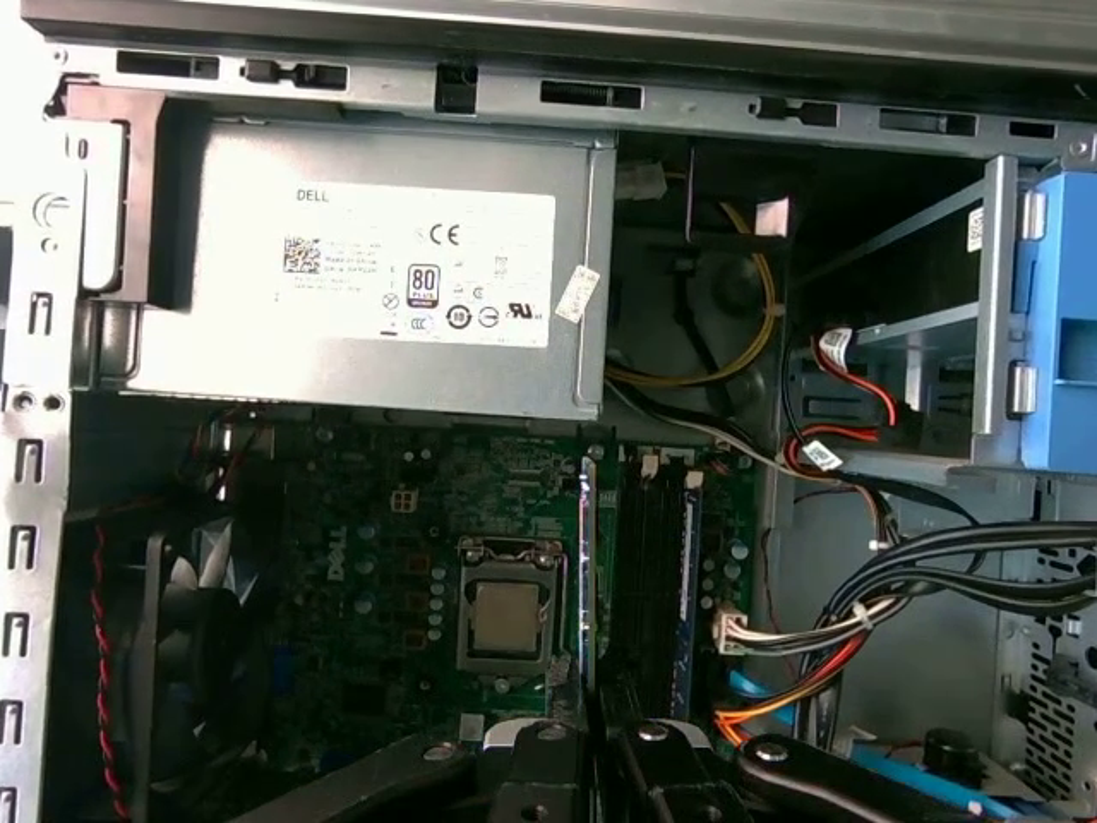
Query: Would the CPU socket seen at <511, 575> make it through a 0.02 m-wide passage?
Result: No.
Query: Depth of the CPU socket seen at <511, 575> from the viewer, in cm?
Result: 32.6
